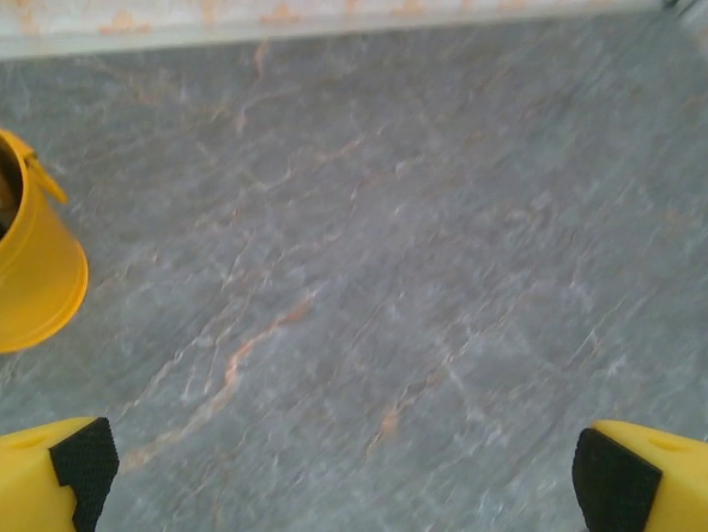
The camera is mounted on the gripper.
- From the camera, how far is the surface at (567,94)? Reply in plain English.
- Looking through the camera, the surface at (567,94) is about 50.3 centimeters away.
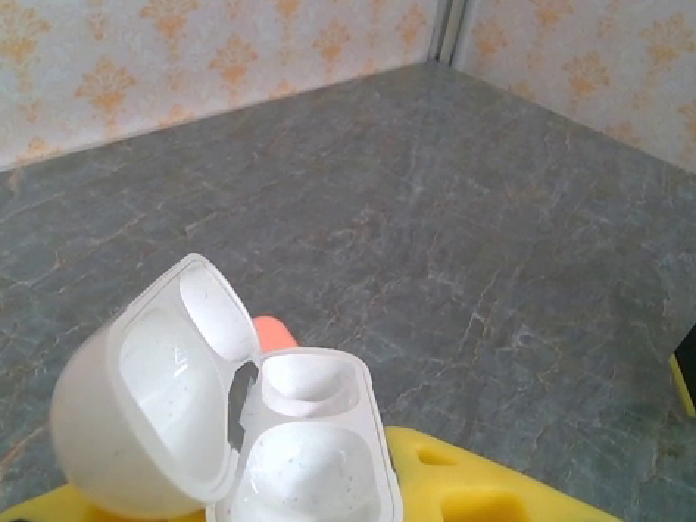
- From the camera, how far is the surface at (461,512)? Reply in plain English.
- Looking through the camera, the surface at (461,512) is about 7.1 centimeters away.
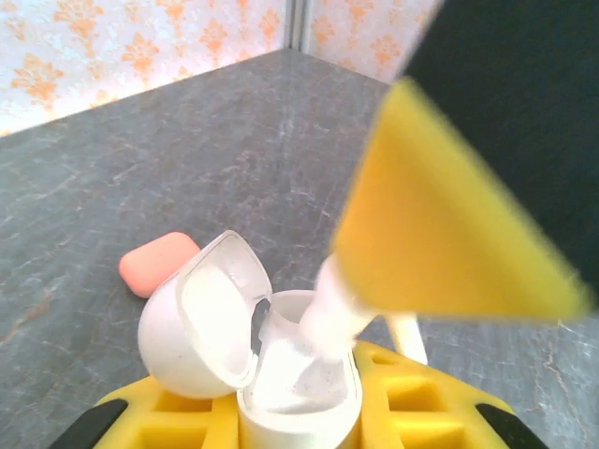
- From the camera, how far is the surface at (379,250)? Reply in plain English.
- Looking through the camera, the surface at (379,250) is about 5.4 centimeters away.
